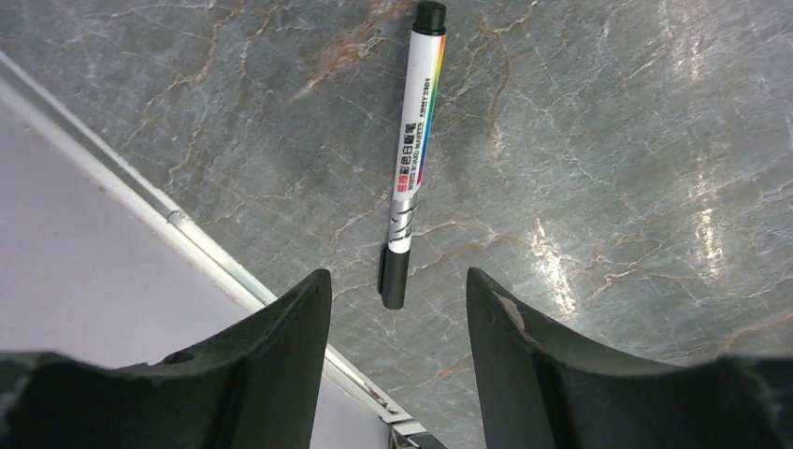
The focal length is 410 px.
In a Ken Burns effect going from the metal track at (187,225) to the capped white marker at (412,159), does the view drift left or right? -> Right.
Suppose two grippers wait at opposite side edges of the image. Which one, right or left, has the longer reach to the metal track at (187,225)? -> Right.
